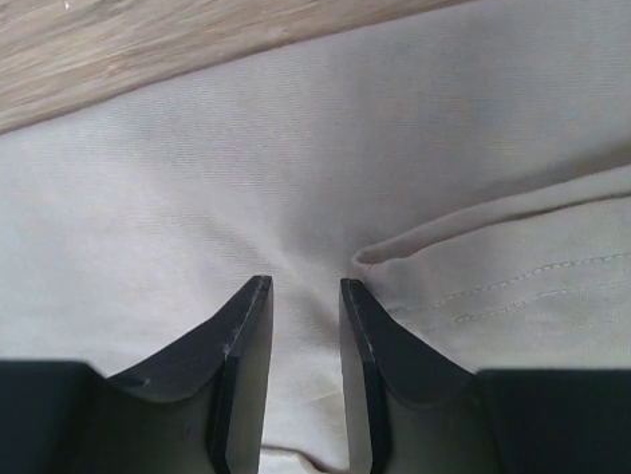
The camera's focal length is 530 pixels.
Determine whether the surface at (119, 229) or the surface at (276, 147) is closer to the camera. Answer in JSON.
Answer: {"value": "surface at (276, 147)"}
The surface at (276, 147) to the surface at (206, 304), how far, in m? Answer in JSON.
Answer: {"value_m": 0.071}
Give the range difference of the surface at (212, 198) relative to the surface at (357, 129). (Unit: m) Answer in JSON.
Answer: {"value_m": 0.031}
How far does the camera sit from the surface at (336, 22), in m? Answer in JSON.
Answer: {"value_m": 0.130}
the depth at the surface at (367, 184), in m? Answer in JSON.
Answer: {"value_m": 0.145}
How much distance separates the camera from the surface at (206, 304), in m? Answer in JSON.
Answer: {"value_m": 0.193}
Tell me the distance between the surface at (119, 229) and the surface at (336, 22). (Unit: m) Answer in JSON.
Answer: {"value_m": 0.116}
